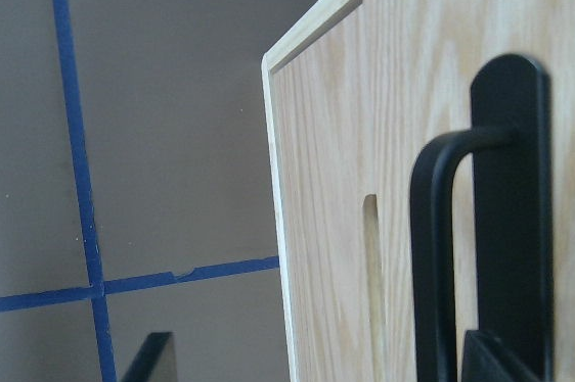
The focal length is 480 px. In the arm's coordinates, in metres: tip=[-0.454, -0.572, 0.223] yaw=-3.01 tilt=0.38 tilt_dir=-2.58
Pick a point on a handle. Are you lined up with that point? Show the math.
Handle: pixel (437, 292)
Going straight down, the gripper lands at: (207, 267)
Gap right in the picture ~ 0.026 m
Gap up in the picture ~ 0.021 m, after correcting for the viewing angle (in raw pixels, the point is below the landing spot)
Picture right, in the arm's axes = (cos(yaw), sin(yaw)) = (cos(-3.01), sin(-3.01)) = (-0.991, -0.131)
Picture up, in the arm's axes = (-sin(yaw), cos(yaw)) = (0.131, -0.991)
Move = gap right * picture right + gap up * picture up = 0.026 * (-0.991, -0.131) + 0.021 * (0.131, -0.991) = (-0.023, -0.024) m
New position = tip + move = (-0.454, -0.572) + (-0.023, -0.024) = (-0.477, -0.596) m
Length of the move = sqrt((-0.023)**2 + (-0.024)**2) = 0.033 m
Lined up (within 0.02 m)? 0.033 >= 0.02, so no
